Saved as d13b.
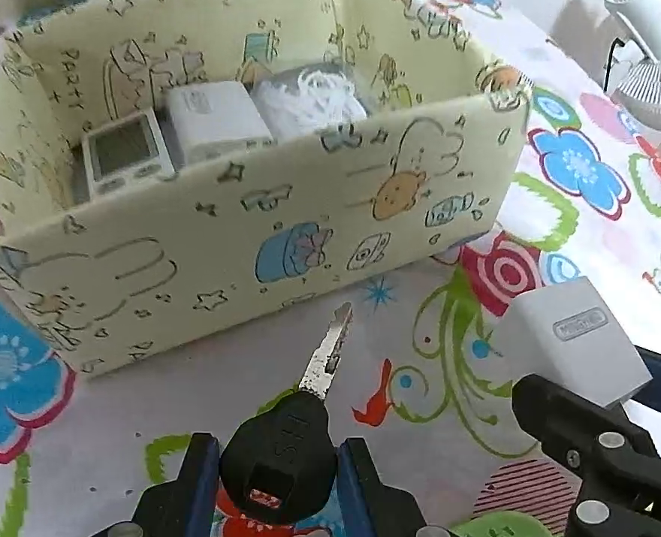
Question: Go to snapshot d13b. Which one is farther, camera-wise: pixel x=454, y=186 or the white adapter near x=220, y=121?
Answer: The white adapter near x=220, y=121.

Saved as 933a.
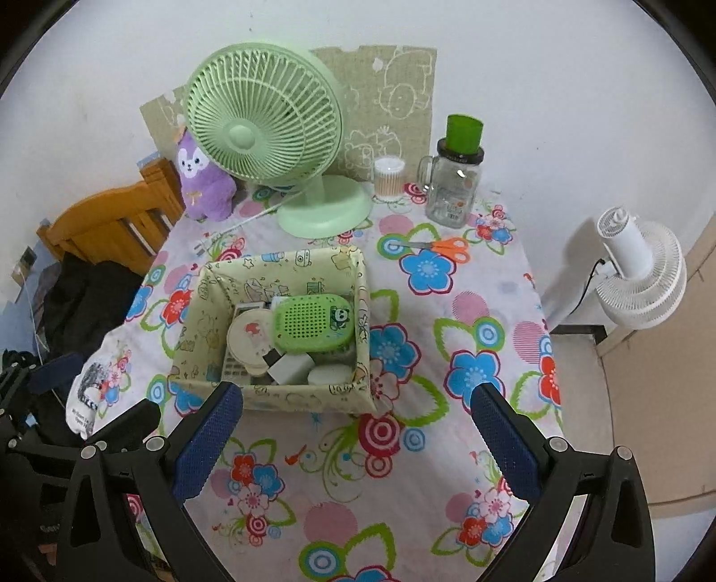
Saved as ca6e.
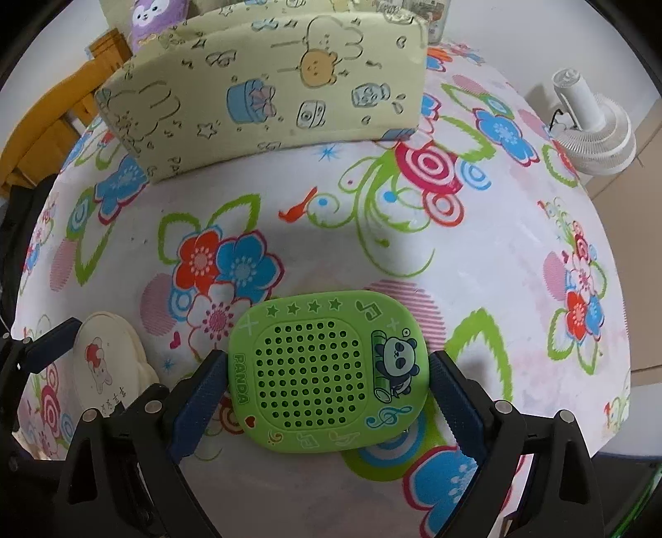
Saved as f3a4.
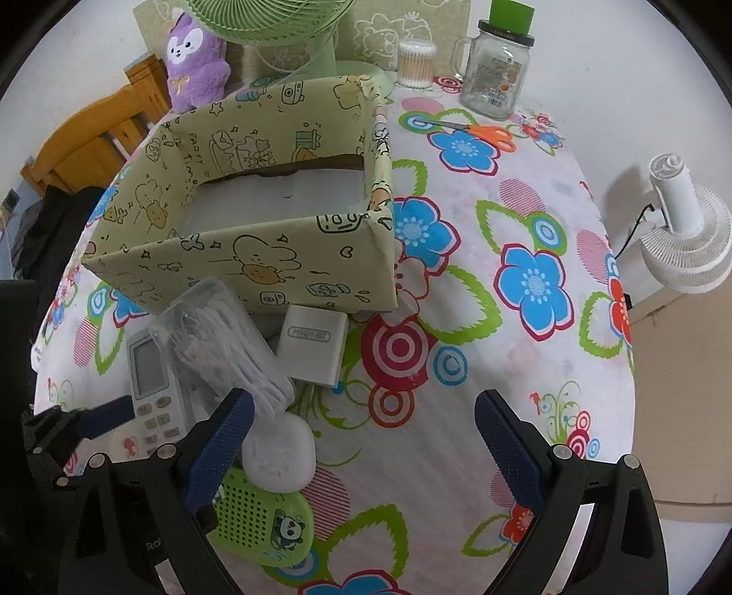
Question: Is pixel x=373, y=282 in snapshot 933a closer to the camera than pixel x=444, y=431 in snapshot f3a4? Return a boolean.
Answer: False

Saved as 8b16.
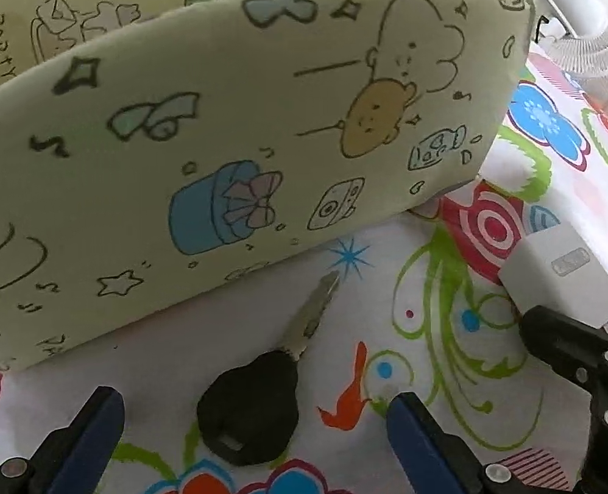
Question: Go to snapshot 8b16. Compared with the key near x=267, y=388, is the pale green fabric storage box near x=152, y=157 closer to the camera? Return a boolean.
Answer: True

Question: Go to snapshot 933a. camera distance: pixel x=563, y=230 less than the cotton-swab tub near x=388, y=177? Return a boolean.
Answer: False

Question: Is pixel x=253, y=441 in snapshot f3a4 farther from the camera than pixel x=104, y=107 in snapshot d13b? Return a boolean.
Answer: False

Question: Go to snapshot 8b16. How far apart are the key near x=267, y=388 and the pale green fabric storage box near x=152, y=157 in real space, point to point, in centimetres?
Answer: 8.1 cm.

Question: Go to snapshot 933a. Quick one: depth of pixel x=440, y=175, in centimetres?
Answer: 37.0 cm.

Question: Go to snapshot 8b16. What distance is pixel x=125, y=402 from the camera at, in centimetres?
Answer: 10.8 cm.

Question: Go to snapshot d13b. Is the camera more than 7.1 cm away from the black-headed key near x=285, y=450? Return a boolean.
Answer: True

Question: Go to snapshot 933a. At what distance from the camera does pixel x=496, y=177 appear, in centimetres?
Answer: 48.6 cm.

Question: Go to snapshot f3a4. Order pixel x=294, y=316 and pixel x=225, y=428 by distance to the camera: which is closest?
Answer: Pixel x=225, y=428.

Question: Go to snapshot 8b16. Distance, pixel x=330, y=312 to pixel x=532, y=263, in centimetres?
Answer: 7.8 cm.

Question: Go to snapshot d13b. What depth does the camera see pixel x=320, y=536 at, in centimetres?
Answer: 15.7 cm.

